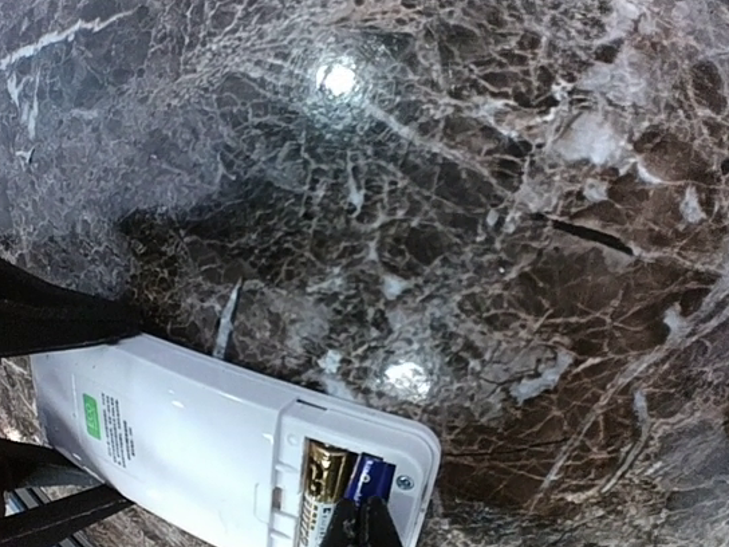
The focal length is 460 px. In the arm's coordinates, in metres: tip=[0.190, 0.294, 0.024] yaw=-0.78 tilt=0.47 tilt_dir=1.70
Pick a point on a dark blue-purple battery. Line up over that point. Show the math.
Dark blue-purple battery: at (373, 476)
Spot straight below the gripper: (384, 479)
Offset right in the picture ~ 0.001 m
Offset up in the picture ~ 0.010 m
Picture right, in the arm's axes = (cos(yaw), sin(yaw)) = (cos(-0.78), sin(-0.78)) = (0.711, -0.703)
Picture up, in the arm's axes = (-sin(yaw), cos(yaw)) = (0.703, 0.711)
Move = offset right * picture right + offset up * picture up = 0.001 * (0.711, -0.703) + 0.010 * (0.703, 0.711) = (0.008, 0.006) m
Target = tip + move = (0.190, 0.294) + (0.008, 0.006) = (0.198, 0.300) m
Distance to move = sqrt(0.008**2 + 0.006**2) = 0.010 m
Lined up to begin with (within 0.02 m)? 0.010 < 0.02, so yes
